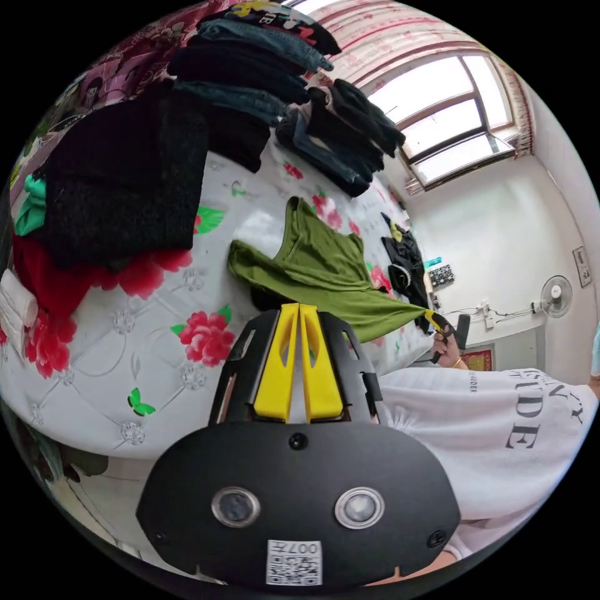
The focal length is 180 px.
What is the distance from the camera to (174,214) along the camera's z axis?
0.18 m

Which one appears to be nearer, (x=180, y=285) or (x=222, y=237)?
(x=180, y=285)

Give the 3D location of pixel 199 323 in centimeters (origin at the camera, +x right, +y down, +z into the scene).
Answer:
(-14.5, 2.6, 22.3)

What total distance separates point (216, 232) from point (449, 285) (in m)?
2.37

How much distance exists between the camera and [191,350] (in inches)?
8.08

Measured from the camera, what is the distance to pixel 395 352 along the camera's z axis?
603 mm

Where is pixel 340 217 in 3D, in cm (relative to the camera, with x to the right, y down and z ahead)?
(14.0, -31.7, 58.8)

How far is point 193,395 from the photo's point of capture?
18.6 centimetres

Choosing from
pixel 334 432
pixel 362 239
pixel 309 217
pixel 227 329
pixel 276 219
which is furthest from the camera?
pixel 362 239

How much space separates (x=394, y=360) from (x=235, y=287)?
0.59m

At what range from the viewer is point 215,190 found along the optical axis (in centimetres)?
28.0

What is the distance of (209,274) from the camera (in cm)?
24.8

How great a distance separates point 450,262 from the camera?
1.64m

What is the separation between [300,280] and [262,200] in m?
0.21

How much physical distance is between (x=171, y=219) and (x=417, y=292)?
1.11m

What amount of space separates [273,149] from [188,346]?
2.065 feet

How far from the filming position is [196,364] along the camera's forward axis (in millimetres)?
203

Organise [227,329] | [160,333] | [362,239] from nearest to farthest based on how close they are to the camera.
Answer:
[160,333], [227,329], [362,239]

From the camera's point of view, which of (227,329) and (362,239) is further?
(362,239)

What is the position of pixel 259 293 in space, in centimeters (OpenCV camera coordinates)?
(-7.3, -2.0, 29.8)

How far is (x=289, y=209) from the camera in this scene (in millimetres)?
409

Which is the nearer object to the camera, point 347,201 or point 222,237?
point 222,237

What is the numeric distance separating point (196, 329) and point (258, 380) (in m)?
0.20
